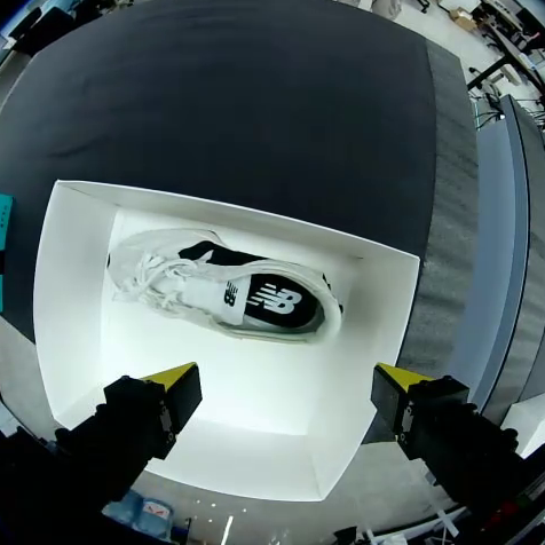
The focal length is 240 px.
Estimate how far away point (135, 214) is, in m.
0.29
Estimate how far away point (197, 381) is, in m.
0.10
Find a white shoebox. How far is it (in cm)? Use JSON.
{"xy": [275, 431], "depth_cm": 33.1}
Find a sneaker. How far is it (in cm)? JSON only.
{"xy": [237, 293], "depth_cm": 22.4}
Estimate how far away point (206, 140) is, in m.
0.30
